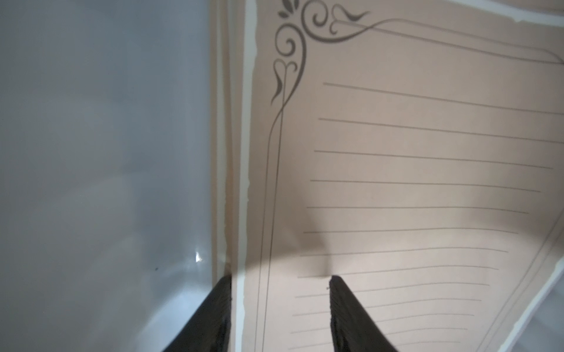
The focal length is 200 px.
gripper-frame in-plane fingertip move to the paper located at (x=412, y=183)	0.060 m to the right; 0.044 m up
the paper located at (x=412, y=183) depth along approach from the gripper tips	0.017 m
